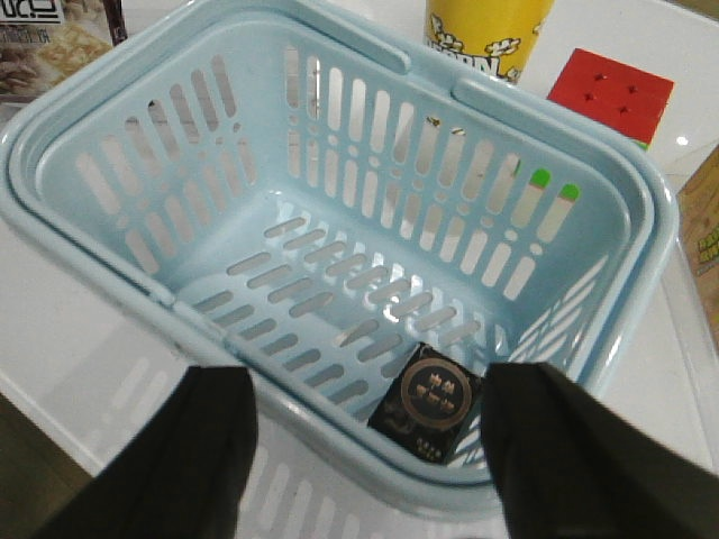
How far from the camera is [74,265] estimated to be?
0.25 meters

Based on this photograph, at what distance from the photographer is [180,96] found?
0.36 m

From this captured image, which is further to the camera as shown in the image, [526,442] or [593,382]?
[593,382]

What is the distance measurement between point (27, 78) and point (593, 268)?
514mm

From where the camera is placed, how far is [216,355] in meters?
0.23

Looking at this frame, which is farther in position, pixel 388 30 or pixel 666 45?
pixel 666 45

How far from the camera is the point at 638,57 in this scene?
0.64 m

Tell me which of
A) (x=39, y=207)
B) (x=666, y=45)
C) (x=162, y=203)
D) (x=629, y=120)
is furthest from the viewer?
(x=666, y=45)

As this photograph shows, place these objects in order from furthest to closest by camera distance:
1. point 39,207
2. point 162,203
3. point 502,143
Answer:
point 162,203
point 502,143
point 39,207

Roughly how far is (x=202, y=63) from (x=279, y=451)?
0.27 m

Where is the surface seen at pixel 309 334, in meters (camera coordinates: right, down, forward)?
(-0.036, 0.060, 0.426)

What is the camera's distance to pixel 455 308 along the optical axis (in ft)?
1.46

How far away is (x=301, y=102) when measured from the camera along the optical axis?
40.8 centimetres

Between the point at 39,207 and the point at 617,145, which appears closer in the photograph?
the point at 39,207

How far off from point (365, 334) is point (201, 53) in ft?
0.75

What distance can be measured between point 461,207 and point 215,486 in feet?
1.09

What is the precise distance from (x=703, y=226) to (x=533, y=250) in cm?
17.1

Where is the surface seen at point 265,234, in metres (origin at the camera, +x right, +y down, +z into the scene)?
(-0.078, -0.019, 0.476)

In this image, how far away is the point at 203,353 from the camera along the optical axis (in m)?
0.23

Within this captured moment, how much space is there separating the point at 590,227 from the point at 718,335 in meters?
0.20

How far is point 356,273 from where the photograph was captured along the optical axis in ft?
1.51

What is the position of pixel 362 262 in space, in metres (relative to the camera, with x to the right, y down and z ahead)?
(0.005, 0.005, 0.465)

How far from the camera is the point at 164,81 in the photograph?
34.1 centimetres
